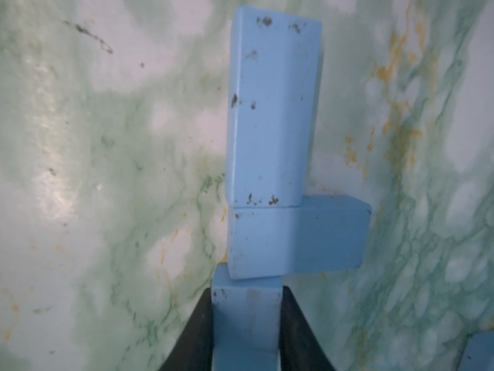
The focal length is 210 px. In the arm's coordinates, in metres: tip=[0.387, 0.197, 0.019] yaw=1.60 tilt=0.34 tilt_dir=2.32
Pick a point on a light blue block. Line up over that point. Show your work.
Light blue block: at (246, 321)
Going straight down, the gripper lands at: (239, 299)
Error right in the picture ≈ 0.000 m
Error up in the picture ≈ 0.000 m
Picture right, in the arm's axes = (cos(yaw), sin(yaw)) = (cos(1.60), sin(1.60)) = (-0.029, 1.000)
Picture up, in the arm's axes = (-sin(yaw), cos(yaw)) = (-1.000, -0.029)
Move = error right × picture right + error up × picture up = 0.000 × (-0.029, 1.000) + 0.000 × (-1.000, -0.029) = (0.000, 0.000) m
Goal = tip + move = (0.387, 0.197) + (0.000, 0.000) = (0.387, 0.197) m
Distance to move = √(0.000² + 0.000²) = 0.000 m
Lined up already (within 0.02 m)? 0.000 < 0.02, so yes
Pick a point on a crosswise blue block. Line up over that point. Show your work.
Crosswise blue block: at (299, 237)
Going straight down, the gripper lands at: (239, 299)
Error right in the picture ≈ 0.024 m
Error up in the picture ≈ 0.030 m
Picture right, in the arm's axes = (cos(yaw), sin(yaw)) = (cos(1.60), sin(1.60)) = (-0.029, 1.000)
Picture up, in the arm's axes = (-sin(yaw), cos(yaw)) = (-1.000, -0.029)
Move = error right × picture right + error up × picture up = 0.024 × (-0.029, 1.000) + 0.030 × (-1.000, -0.029) = (-0.031, 0.023) m
Goal = tip + move = (0.387, 0.197) + (-0.031, 0.023) = (0.356, 0.220) m
Distance to move = √((-0.031)² + 0.023²) = 0.039 m
Lined up already (within 0.02 m)? 0.039 ≥ 0.02, so no
